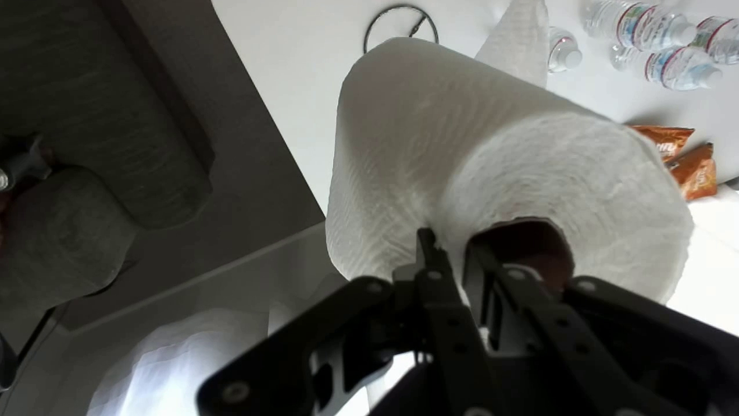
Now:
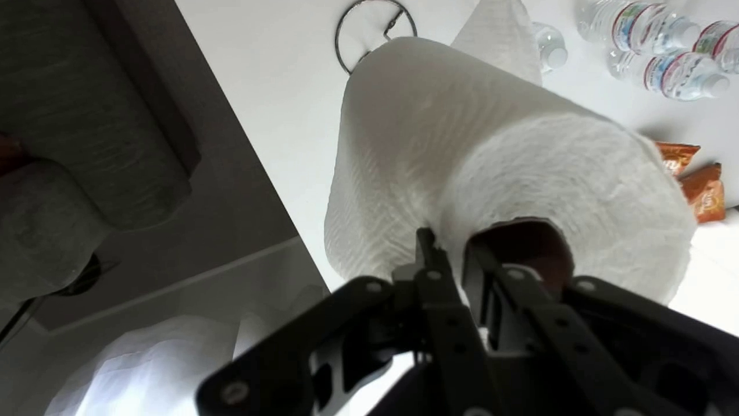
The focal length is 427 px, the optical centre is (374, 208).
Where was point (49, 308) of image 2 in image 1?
[69, 309]
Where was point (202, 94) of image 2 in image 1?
[213, 95]
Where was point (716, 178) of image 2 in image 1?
[708, 157]
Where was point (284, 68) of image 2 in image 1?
[317, 74]
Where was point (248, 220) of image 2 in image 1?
[261, 214]
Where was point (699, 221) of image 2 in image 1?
[694, 197]
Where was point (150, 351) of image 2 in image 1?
[185, 343]
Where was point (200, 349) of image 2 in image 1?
[231, 340]
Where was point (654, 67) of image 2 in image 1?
[654, 61]
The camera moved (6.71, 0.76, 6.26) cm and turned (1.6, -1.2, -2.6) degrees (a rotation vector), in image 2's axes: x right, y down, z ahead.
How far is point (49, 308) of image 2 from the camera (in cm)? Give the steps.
Same point in image 1: (69, 309)
Lens distortion: small
With the camera's turn undone = (69, 309) rotated by (-1.6, 1.2, 2.6) degrees = (76, 306)
Parallax in x = 76 - 49 = 27 px
Pixels from centre = 76 - 374 = -298 px
Depth = (focal length × move right - pixels from centre × move ahead) / parallax = (427 × 6.71 - (-298) × 6.26) / 27 = (2865.17 - (-1865.48)) / 27 = 4730.65 / 27 = 175.2 cm
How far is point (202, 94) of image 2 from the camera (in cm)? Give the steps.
Same point in image 1: (213, 95)
Lens distortion: small
With the camera's turn undone = (213, 95) rotated by (-1.6, 1.2, 2.6) degrees = (229, 102)
Parallax in x = 229 - 202 = 27 px
Pixels from centre = 229 - 374 = -145 px
Depth = (focal length × move right - pixels from centre × move ahead) / parallax = (427 × 6.71 - (-145) × 6.26) / 27 = (2865.17 - (-907.7)) / 27 = 3772.87 / 27 = 139.7 cm
